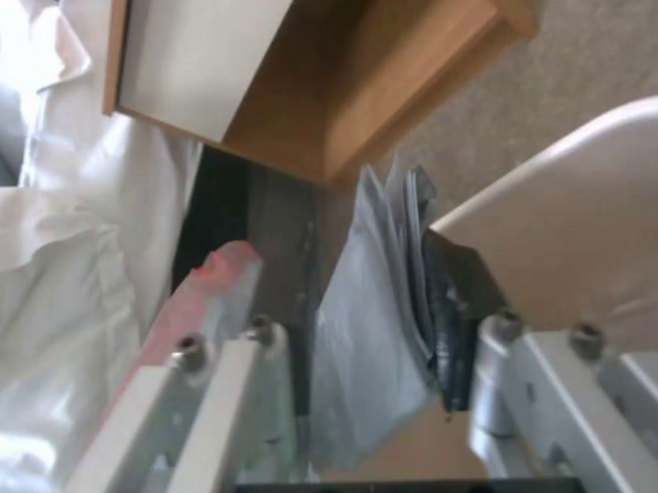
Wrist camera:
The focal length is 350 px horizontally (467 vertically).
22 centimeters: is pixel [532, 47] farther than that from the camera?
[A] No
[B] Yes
B
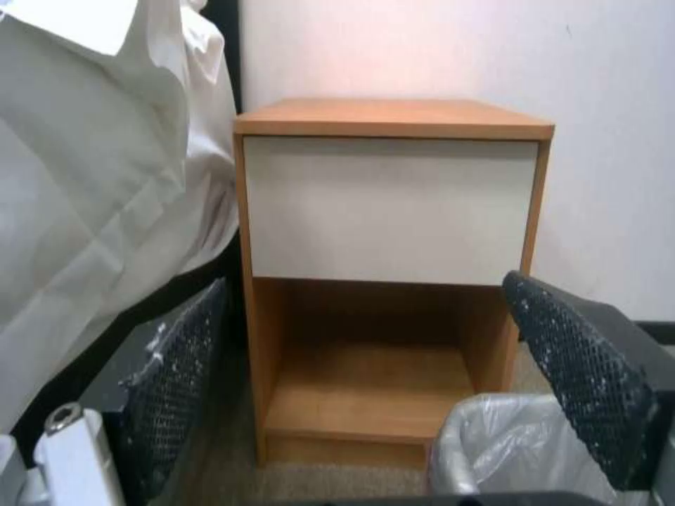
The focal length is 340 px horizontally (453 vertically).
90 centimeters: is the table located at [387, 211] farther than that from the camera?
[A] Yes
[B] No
B
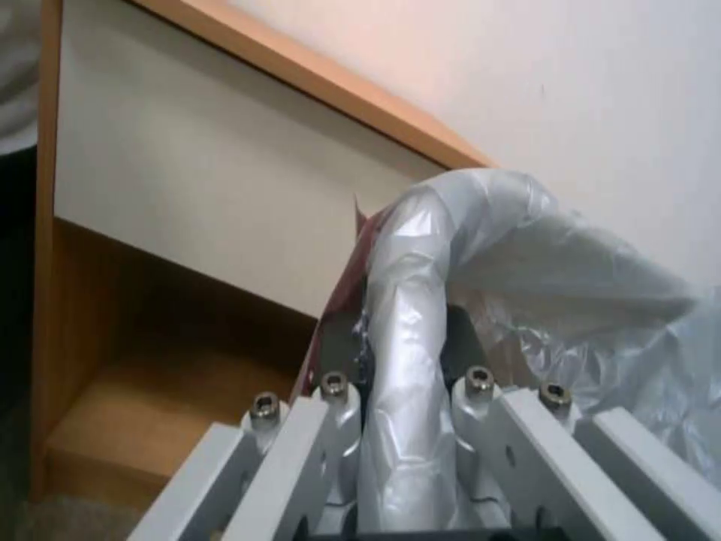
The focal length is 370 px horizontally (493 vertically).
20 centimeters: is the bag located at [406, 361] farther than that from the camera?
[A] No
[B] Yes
A
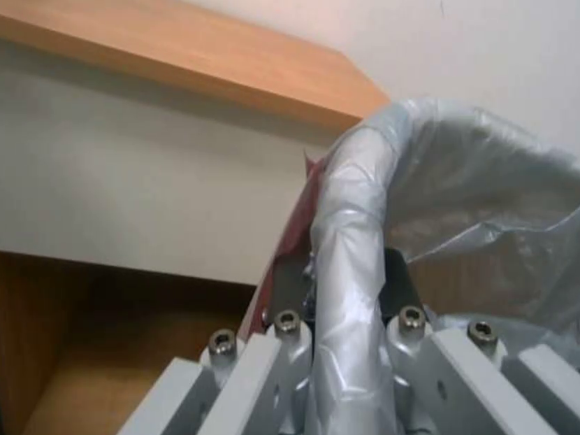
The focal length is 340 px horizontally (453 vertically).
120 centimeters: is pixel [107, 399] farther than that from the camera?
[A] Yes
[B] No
B
